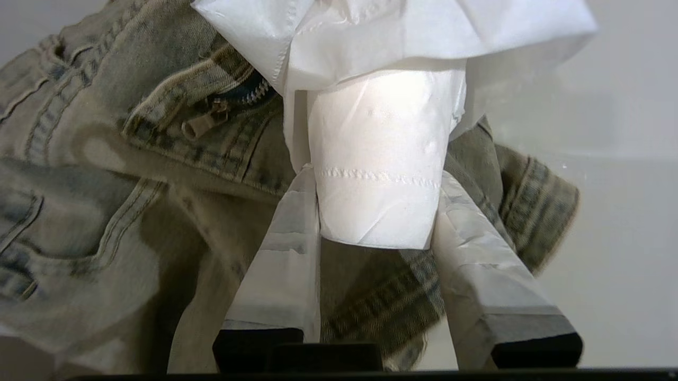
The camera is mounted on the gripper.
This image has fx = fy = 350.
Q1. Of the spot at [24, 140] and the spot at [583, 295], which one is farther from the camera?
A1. the spot at [583, 295]

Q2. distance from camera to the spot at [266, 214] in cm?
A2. 17.4 centimeters

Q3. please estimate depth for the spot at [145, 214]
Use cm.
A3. 18.5 centimeters

